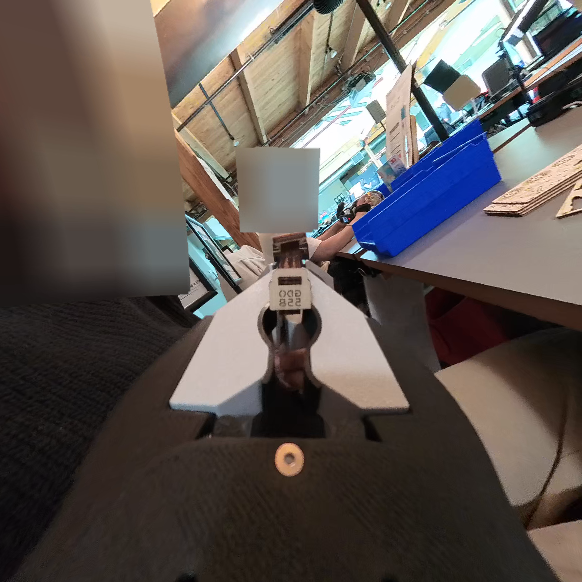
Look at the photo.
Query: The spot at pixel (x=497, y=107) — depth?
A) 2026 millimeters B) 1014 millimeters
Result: A
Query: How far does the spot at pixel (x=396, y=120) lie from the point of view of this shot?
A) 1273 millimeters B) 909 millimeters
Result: A
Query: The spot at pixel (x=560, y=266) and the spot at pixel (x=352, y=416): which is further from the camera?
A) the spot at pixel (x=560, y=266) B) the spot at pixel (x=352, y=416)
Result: A
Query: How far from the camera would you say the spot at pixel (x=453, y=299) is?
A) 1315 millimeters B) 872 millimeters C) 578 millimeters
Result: B
